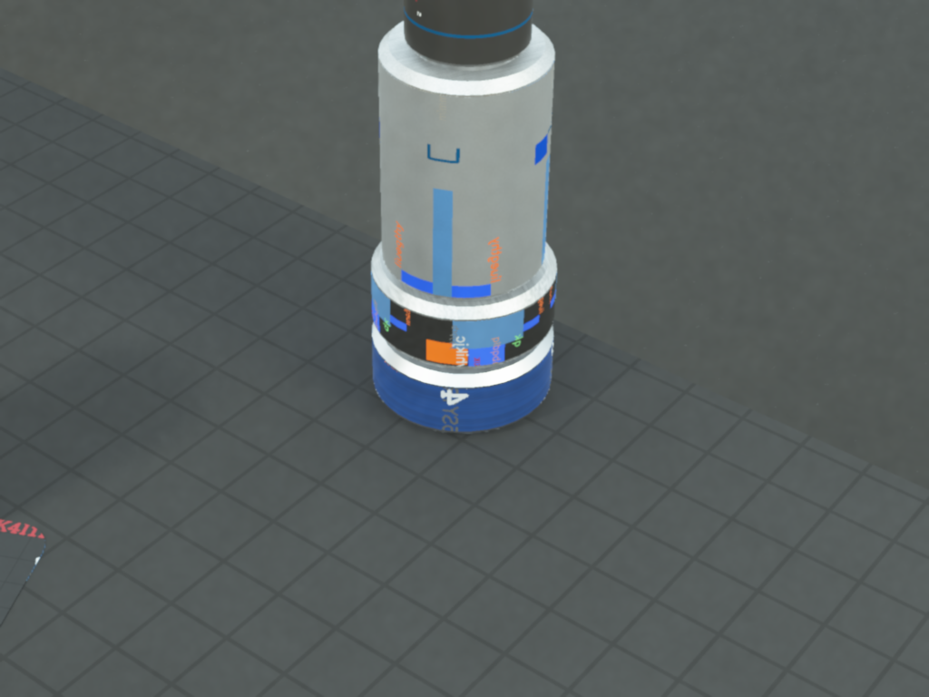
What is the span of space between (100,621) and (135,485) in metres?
0.083

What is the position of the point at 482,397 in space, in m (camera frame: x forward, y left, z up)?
(0.807, -0.008, -0.022)

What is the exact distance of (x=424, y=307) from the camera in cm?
78.8

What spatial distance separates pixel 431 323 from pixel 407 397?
4.5 centimetres

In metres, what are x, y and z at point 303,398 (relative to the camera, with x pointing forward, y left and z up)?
(0.844, 0.076, -0.024)

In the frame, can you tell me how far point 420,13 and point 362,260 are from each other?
0.780 ft

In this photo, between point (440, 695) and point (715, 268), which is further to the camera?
point (715, 268)

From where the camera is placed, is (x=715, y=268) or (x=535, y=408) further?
(x=715, y=268)

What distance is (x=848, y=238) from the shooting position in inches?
95.32

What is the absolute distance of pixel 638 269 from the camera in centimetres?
235.7

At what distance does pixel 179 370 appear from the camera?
85.9cm

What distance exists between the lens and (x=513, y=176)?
751 mm

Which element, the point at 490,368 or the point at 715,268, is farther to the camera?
the point at 715,268

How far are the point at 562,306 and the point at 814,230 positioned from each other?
0.395m

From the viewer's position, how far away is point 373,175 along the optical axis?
2.531 meters

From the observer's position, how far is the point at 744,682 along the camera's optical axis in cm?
70.8

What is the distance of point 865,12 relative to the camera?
2.948 metres
